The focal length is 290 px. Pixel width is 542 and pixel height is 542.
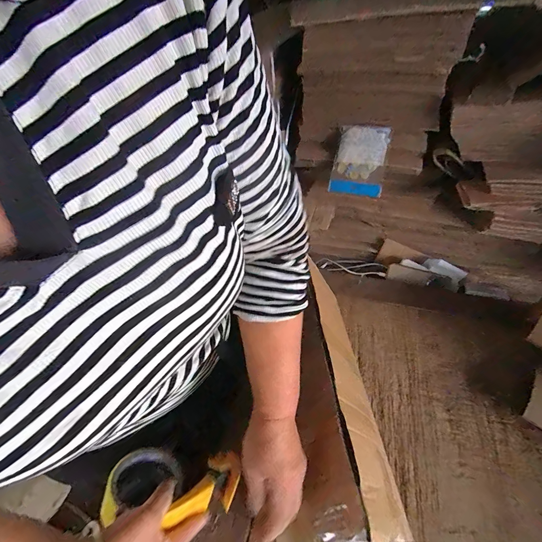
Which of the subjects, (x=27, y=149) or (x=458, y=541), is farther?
(x=458, y=541)

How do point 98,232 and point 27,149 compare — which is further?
point 98,232

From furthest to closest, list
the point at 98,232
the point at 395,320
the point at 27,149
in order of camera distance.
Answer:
1. the point at 395,320
2. the point at 98,232
3. the point at 27,149

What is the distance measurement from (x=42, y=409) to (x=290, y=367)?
23.9cm

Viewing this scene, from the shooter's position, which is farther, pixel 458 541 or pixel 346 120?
pixel 346 120

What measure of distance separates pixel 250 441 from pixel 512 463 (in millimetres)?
462

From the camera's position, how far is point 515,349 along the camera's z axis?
61.0 cm

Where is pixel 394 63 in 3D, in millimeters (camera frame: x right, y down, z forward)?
(268, -451, 638)

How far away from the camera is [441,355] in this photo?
2.065ft

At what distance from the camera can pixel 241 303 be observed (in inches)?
13.16

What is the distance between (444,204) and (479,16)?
389 mm

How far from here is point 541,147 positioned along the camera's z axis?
2.096 ft

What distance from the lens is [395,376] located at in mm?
597

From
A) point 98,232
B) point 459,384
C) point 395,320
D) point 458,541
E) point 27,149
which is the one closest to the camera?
point 27,149

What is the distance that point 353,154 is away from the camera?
2.532ft

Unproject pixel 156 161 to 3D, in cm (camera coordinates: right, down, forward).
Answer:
(-6.3, -6.0, 16.1)

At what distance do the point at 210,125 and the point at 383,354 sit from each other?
0.597 meters

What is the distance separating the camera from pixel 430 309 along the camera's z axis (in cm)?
71.7

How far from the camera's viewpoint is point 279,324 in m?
0.344

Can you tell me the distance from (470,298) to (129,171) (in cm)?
83.4

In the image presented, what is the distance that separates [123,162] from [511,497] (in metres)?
0.671

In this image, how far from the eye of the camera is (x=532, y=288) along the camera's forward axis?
0.737 metres

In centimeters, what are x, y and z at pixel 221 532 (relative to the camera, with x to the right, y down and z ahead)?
(-7.2, 38.4, 42.9)
